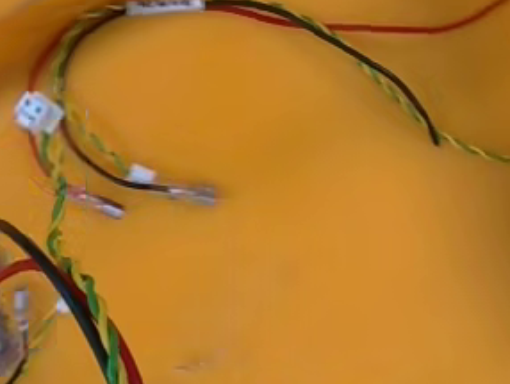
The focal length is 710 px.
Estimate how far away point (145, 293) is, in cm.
25.5
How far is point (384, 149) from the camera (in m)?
0.232
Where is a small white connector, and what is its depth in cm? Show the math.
Position in the image: (36, 113)
Opposite edges: (18, 101), (56, 127)
Size in pixels = √((56 − 18)² + (127 − 101)²) = 46 px
Physical size ≈ 1.5 cm
Depth = focal length × physical size / size in pixels = 710 × 1.5 / 46 = 23.2 cm
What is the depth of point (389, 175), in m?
0.234
